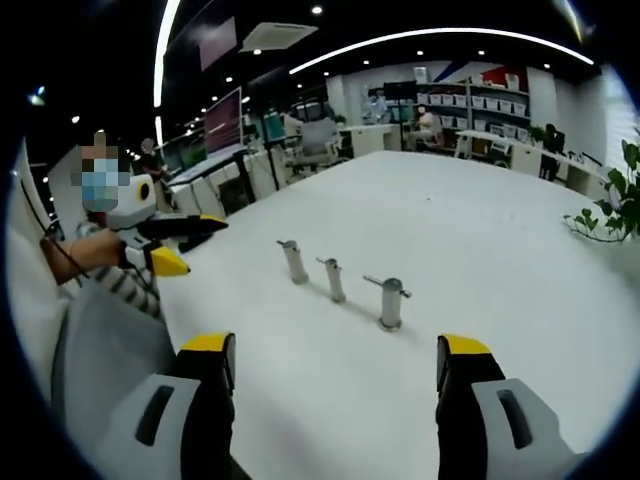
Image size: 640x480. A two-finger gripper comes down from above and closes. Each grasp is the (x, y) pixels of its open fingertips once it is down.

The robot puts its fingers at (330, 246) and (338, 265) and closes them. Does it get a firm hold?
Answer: No

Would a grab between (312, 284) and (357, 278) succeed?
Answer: Yes

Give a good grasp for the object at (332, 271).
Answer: [[312, 276], [359, 286]]

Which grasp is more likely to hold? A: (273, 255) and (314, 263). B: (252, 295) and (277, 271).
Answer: A

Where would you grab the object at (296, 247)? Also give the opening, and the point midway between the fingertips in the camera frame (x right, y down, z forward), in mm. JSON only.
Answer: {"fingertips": [[283, 273], [302, 251]], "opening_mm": 50, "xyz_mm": [-51, 24, 297]}

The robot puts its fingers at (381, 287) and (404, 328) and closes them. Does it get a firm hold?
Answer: Yes

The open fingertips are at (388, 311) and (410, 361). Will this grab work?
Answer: No

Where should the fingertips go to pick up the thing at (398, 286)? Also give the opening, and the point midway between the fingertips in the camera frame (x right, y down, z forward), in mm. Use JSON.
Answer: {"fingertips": [[371, 295], [421, 316]], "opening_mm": 59, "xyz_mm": [67, 62, 203]}

